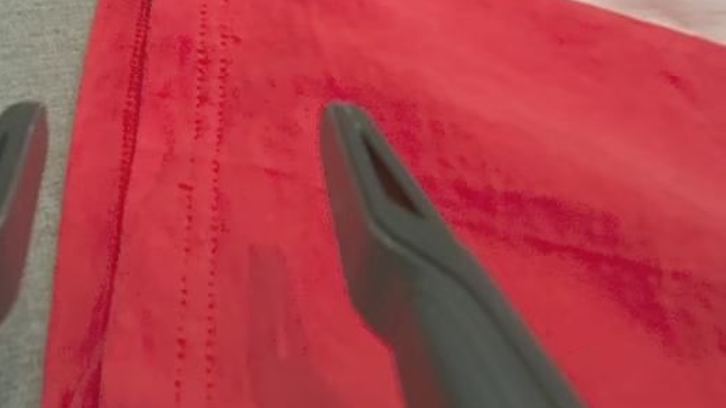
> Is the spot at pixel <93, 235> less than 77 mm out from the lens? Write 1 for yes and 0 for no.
0
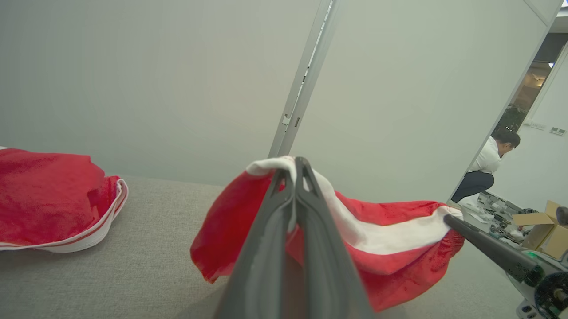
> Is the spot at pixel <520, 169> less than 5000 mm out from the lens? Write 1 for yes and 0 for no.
1
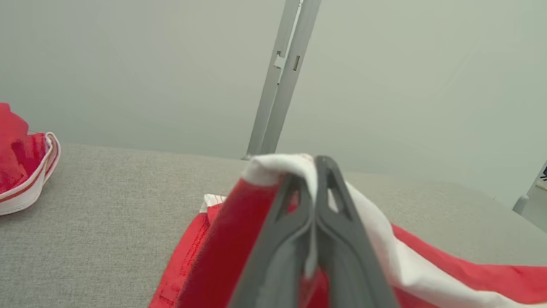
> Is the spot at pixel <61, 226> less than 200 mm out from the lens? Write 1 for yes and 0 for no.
0
